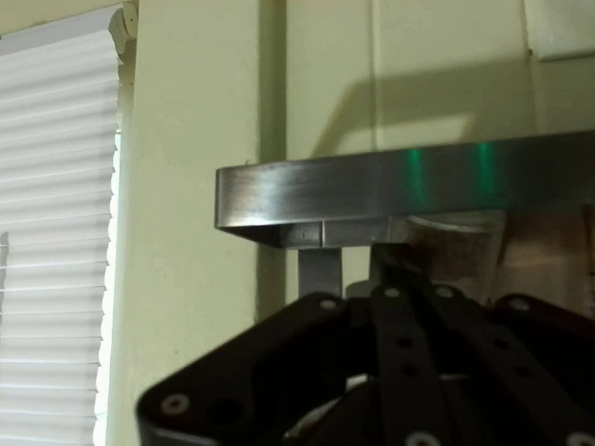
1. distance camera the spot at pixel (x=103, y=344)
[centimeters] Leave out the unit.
38.6
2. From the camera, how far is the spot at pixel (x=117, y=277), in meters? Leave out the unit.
0.393
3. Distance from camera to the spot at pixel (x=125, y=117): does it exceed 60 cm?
no
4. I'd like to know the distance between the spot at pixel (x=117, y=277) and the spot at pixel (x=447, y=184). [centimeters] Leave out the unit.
31.8
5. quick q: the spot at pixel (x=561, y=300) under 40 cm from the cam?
yes
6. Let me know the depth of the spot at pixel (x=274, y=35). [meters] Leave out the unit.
0.281
